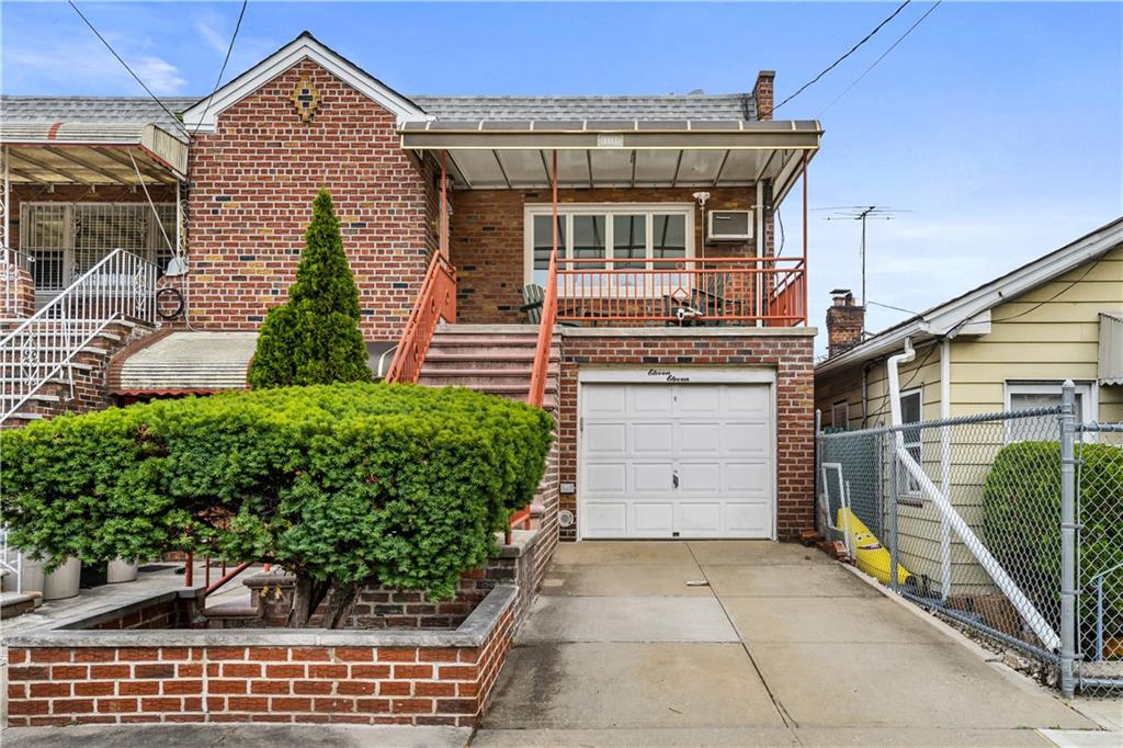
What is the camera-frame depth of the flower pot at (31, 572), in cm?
835.9
